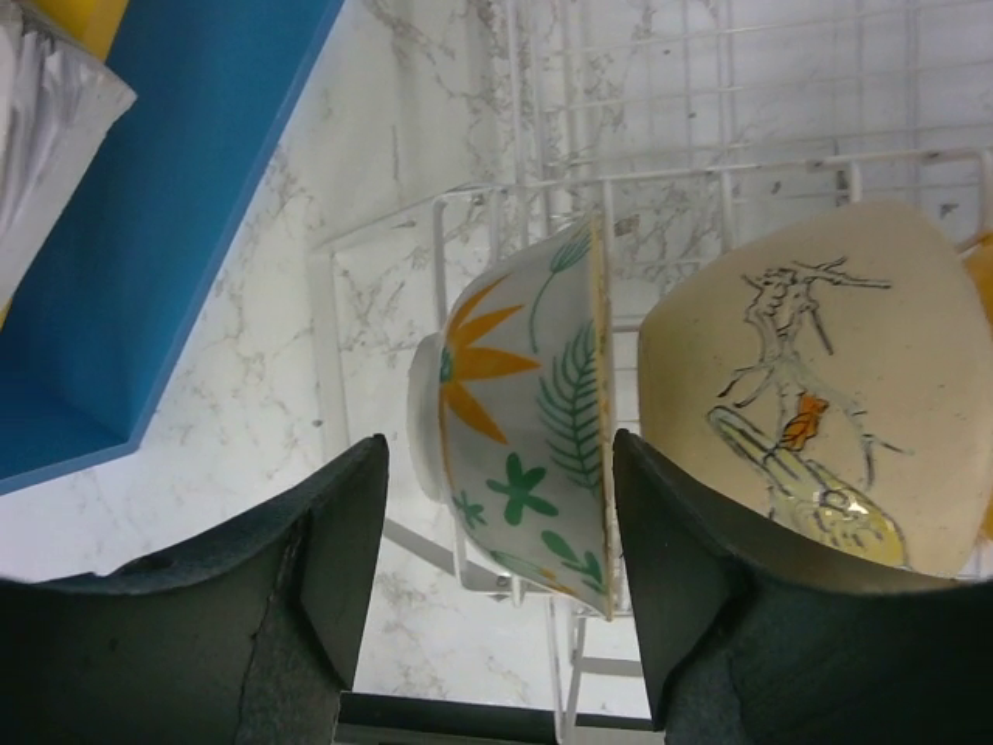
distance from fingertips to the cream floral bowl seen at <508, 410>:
13 millimetres
